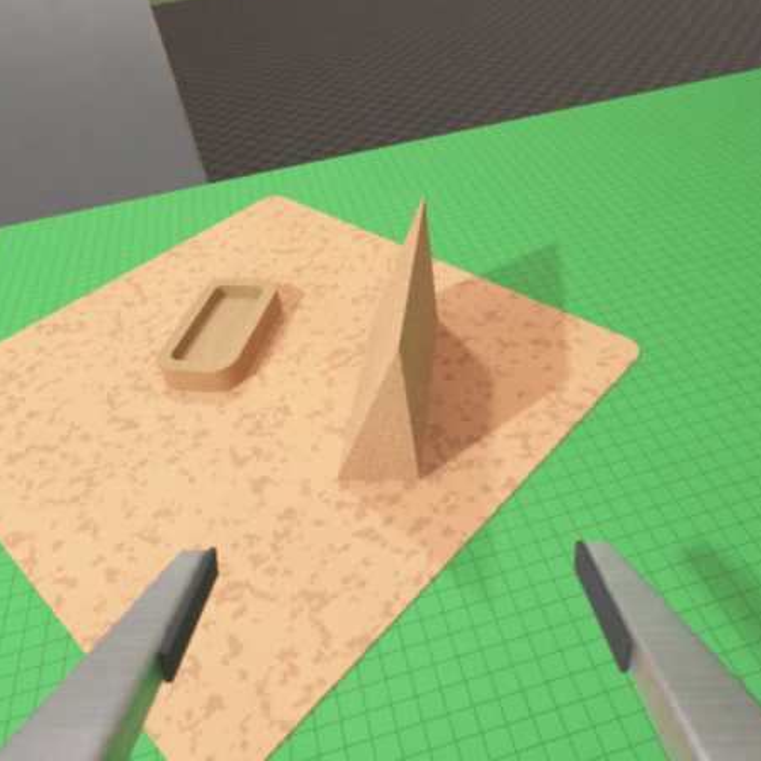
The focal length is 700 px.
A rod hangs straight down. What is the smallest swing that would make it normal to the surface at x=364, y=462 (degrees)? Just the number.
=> 90
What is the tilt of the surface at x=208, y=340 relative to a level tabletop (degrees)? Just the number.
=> 0
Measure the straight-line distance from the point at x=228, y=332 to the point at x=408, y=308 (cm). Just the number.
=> 16.4
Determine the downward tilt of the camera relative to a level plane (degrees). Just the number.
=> 43
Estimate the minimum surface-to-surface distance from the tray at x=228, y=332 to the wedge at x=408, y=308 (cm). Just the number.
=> 6.3
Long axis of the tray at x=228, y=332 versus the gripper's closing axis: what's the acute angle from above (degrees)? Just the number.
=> 77
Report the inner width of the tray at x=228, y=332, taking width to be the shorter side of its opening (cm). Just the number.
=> 3.4
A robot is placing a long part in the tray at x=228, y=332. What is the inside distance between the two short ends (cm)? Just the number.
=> 7.3
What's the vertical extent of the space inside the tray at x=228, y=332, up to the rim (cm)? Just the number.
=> 0.8
